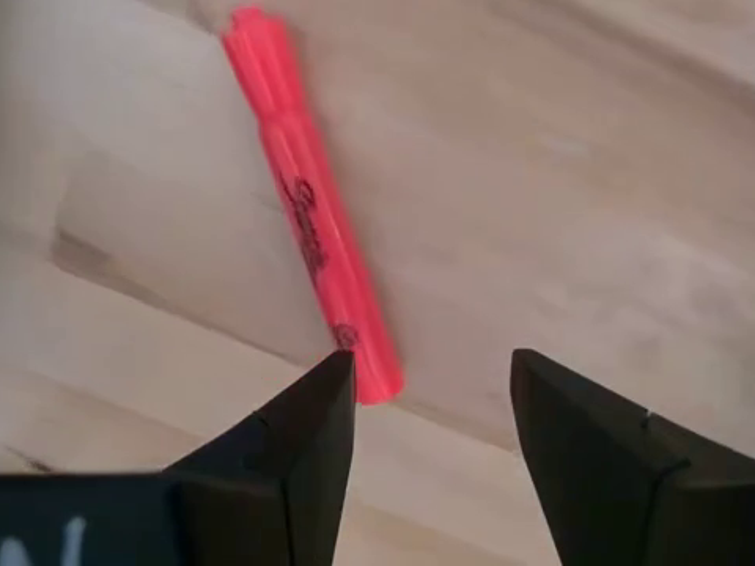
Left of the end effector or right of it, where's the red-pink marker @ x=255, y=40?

From what I can see, left.

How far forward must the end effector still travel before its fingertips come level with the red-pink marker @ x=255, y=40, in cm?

Still 5.6 cm.

